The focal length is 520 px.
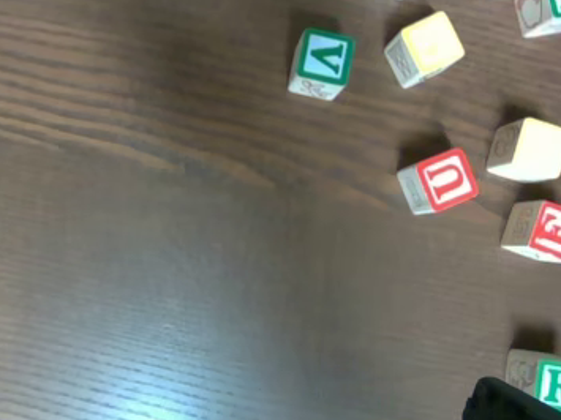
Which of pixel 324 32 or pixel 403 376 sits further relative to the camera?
pixel 403 376

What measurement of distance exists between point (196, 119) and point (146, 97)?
35 mm

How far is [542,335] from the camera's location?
0.35m

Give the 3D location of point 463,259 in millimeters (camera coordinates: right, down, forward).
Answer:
(115, 32, 344)

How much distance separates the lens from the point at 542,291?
35.0 centimetres

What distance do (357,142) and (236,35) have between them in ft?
0.34

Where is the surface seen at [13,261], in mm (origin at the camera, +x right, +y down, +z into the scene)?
(-166, 32, 300)

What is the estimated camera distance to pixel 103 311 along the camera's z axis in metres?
0.31

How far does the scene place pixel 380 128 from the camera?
0.34 metres

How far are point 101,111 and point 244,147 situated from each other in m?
0.09

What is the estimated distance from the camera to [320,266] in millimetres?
329

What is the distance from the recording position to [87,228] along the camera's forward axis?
30.9 cm

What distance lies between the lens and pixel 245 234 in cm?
32.4

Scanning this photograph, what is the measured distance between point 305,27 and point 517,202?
17.7cm

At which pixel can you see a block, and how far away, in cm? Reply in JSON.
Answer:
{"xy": [320, 62], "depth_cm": 30.6}

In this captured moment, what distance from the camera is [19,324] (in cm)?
29.8

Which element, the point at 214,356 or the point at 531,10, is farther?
the point at 531,10
